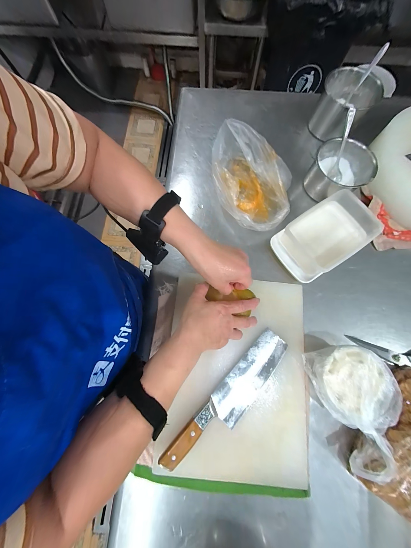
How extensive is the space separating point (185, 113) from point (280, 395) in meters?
0.792

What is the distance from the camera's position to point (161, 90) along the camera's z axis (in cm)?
181.5

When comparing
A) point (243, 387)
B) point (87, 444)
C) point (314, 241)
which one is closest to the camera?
point (87, 444)

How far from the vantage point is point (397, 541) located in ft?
1.078

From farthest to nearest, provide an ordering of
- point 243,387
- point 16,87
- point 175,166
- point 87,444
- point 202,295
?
point 175,166 → point 243,387 → point 202,295 → point 87,444 → point 16,87

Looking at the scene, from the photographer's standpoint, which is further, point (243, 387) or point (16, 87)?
point (243, 387)

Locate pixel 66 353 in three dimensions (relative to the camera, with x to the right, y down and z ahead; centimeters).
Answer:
(-11.3, 6.4, 15.1)

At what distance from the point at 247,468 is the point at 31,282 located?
1.460 feet

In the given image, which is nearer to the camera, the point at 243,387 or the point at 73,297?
the point at 73,297

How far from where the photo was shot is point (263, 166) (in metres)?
0.431

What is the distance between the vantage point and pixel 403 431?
1.023ft

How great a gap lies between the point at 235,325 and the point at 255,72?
1.972m

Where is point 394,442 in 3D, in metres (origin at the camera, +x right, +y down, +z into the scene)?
(0.313, 0.279, 0.309)

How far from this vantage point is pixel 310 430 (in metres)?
0.369

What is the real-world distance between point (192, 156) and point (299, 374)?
600 mm

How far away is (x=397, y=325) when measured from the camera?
41.1 centimetres

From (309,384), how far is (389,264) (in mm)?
341

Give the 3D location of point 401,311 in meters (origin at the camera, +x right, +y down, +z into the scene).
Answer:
(0.440, 0.083, 0.418)

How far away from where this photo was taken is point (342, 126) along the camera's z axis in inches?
19.80

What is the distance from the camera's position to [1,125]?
0.145m

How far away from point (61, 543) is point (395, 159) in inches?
33.27

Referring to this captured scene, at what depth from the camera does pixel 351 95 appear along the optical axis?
1.685ft

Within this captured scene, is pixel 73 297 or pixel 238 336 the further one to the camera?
pixel 238 336
